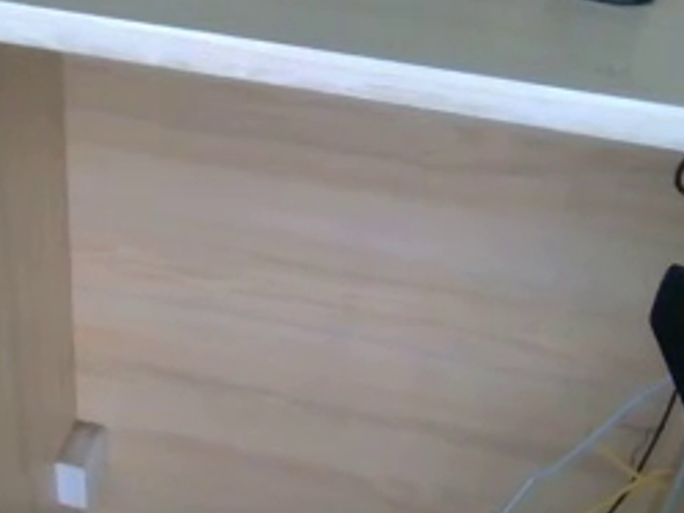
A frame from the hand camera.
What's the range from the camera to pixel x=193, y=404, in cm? 111.4
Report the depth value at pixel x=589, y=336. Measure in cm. 99.6
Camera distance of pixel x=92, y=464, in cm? 113.6
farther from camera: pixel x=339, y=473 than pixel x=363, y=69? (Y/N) Y
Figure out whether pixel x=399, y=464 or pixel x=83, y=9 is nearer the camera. pixel x=83, y=9
